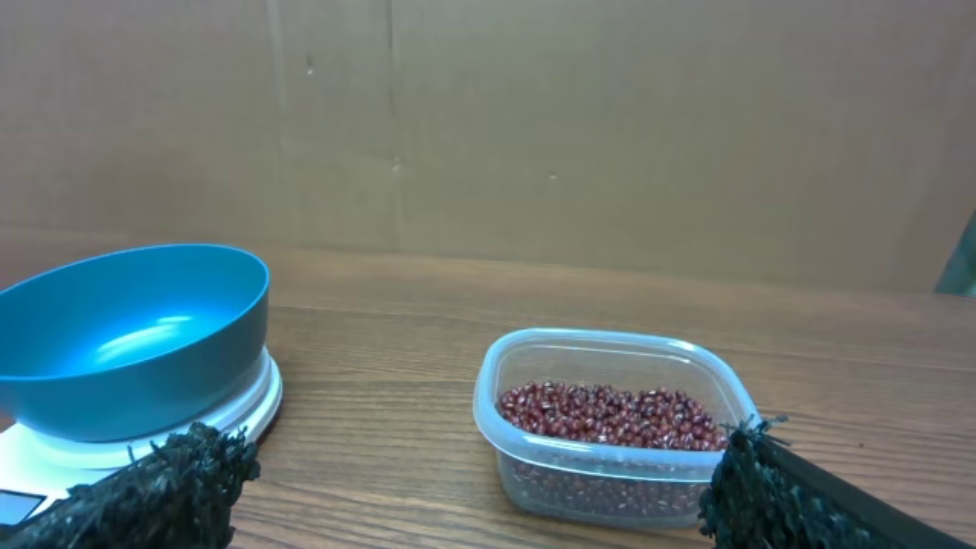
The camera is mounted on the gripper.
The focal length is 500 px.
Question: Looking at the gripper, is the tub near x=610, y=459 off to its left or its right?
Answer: Right.

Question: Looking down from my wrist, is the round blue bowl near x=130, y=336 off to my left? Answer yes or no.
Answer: Yes.

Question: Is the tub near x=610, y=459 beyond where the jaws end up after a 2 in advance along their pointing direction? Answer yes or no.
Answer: Yes.

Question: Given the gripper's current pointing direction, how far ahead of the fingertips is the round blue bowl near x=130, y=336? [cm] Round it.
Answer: 25 cm.

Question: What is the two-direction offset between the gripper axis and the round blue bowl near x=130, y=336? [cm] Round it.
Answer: 27 cm to the left, 13 cm down.

